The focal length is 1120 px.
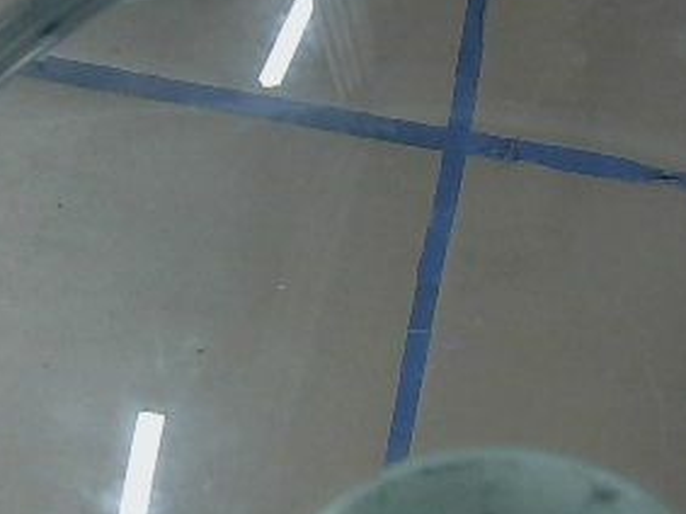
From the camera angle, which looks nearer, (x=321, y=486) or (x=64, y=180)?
(x=64, y=180)

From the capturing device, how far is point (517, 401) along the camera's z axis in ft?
1.61

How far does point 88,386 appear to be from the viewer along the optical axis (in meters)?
0.48

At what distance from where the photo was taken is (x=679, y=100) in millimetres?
465

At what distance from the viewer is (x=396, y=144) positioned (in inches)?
18.67

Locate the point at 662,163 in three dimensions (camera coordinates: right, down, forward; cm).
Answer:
(13.7, -4.0, 47.0)

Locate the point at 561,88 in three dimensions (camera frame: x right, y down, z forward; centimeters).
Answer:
(9.2, -7.1, 46.7)

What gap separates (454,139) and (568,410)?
13.1cm

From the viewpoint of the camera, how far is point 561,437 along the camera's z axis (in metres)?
0.49

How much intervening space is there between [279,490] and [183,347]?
0.08 metres

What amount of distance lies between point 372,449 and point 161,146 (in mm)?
160

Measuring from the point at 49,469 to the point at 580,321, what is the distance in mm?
236

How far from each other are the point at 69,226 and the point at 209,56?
0.09 m

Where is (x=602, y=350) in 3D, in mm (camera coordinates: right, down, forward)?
(114, 41, 485)

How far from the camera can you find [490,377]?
0.49 m

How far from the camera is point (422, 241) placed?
0.48 meters

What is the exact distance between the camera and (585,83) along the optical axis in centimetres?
46.6

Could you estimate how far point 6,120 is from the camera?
46.4 cm

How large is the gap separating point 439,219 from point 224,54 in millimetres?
113
